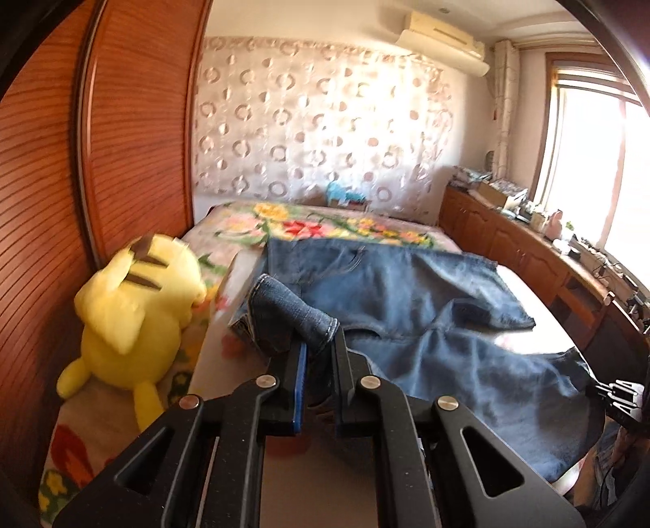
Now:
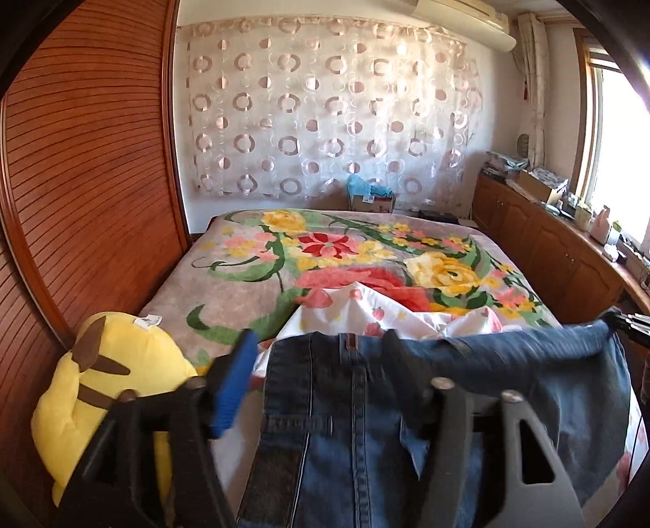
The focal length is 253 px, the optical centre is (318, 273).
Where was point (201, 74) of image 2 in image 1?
[210, 83]
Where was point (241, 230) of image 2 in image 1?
[237, 214]
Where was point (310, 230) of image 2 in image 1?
[292, 219]
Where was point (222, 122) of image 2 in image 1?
[224, 128]
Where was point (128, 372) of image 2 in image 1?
[166, 266]
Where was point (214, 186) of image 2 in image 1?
[211, 183]
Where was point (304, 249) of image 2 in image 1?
[285, 230]
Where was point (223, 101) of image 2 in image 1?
[227, 110]
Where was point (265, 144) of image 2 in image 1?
[259, 150]
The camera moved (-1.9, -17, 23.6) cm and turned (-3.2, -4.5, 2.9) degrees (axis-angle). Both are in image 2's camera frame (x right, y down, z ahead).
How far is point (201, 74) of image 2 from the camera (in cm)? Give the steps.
Same point in image 1: (210, 83)
Lens distortion: too large to triangulate
Estimated depth ≈ 115.7 cm
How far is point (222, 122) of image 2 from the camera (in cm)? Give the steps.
Same point in image 1: (224, 128)
Lens distortion: too large to triangulate
Estimated depth ≈ 139.9 cm
